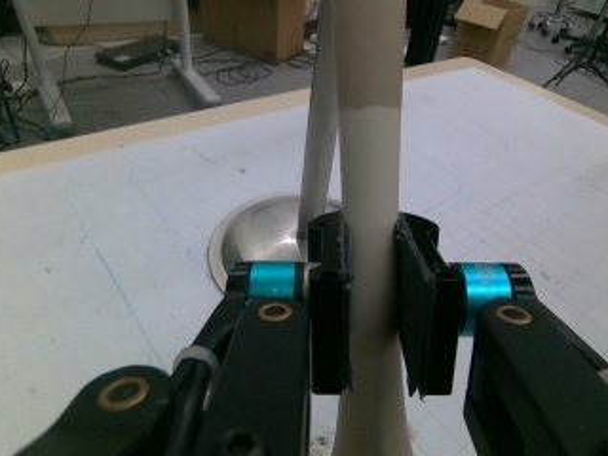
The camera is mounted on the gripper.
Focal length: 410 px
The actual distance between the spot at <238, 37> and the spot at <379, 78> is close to 253.7 cm.
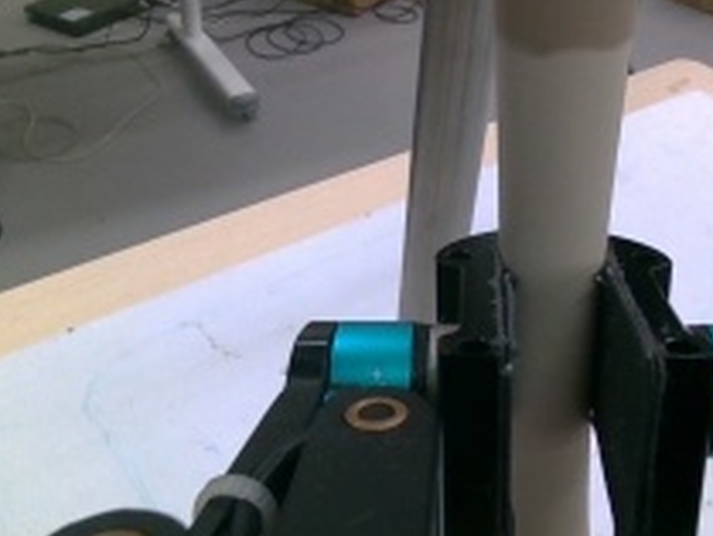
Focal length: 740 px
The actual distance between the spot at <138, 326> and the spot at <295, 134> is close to 142.8 cm.
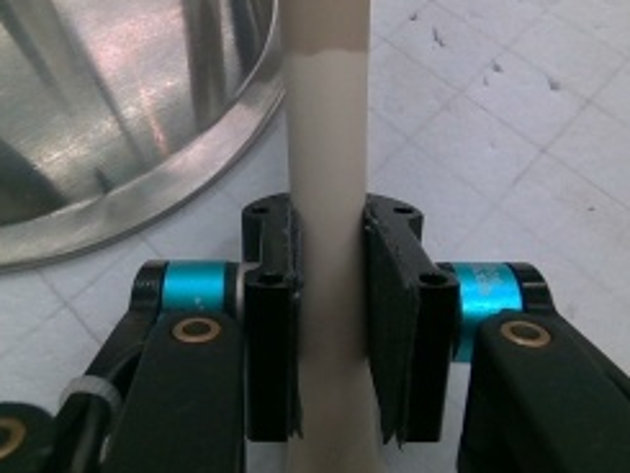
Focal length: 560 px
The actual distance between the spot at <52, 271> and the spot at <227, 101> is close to 5.4 cm.
